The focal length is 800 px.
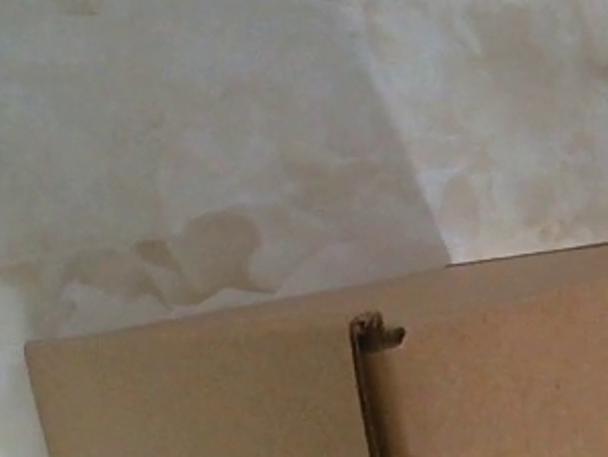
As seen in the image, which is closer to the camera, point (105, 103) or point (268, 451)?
point (268, 451)

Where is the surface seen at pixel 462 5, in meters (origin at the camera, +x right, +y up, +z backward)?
(0.063, 0.087, -0.316)

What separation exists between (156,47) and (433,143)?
0.107 metres

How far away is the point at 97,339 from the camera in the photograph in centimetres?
17.3

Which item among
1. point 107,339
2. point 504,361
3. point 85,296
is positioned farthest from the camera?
point 85,296

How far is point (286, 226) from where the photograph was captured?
0.262 meters

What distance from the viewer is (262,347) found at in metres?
0.112

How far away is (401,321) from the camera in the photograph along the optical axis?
9.7 centimetres

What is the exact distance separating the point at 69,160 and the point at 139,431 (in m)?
0.097

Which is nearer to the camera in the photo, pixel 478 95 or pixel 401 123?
pixel 401 123

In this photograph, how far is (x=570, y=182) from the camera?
33.9cm

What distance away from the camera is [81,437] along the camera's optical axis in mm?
189

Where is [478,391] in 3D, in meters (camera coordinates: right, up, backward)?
(0.022, -0.021, -0.098)

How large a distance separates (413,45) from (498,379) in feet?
0.720

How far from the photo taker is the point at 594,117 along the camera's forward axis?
353 mm

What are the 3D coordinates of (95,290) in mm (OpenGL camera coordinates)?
(-56, -18, -228)

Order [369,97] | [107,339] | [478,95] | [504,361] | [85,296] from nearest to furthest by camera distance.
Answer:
[504,361] < [107,339] < [85,296] < [369,97] < [478,95]

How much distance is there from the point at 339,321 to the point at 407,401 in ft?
0.042

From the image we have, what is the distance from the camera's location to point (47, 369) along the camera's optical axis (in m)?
0.202

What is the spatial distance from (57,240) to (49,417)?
0.156 feet

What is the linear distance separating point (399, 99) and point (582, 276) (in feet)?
0.606

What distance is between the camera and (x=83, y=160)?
232mm
